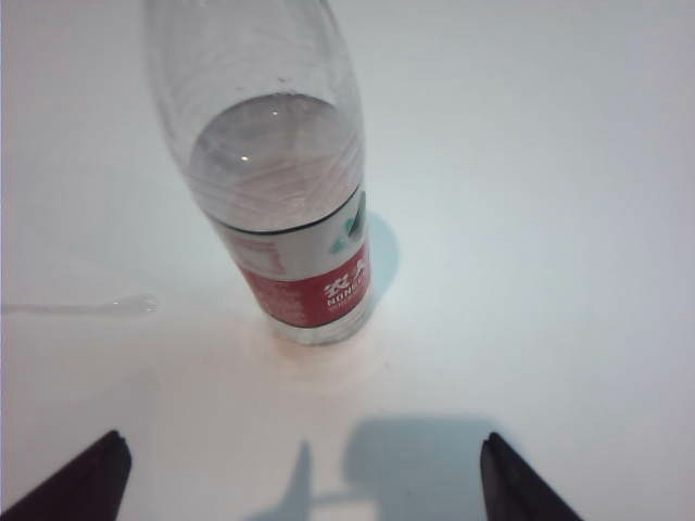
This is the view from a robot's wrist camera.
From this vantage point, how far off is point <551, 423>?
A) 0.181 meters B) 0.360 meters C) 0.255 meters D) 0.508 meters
C) 0.255 meters
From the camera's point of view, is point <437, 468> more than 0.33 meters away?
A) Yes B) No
B) No
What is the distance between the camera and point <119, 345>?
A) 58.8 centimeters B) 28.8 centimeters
B) 28.8 centimeters
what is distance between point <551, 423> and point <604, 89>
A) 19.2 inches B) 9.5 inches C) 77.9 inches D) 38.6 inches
B) 9.5 inches
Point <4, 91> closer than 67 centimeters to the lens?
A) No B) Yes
B) Yes
